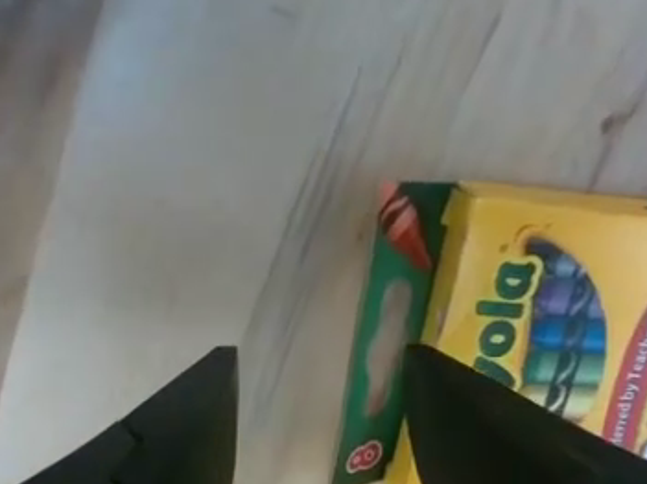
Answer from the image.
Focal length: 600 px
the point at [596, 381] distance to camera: 13 centimetres
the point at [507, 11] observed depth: 11 centimetres
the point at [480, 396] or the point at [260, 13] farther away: The point at [260, 13]
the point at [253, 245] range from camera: 12 centimetres
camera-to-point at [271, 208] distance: 12 centimetres
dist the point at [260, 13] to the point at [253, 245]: 4 centimetres
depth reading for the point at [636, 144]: 13 centimetres
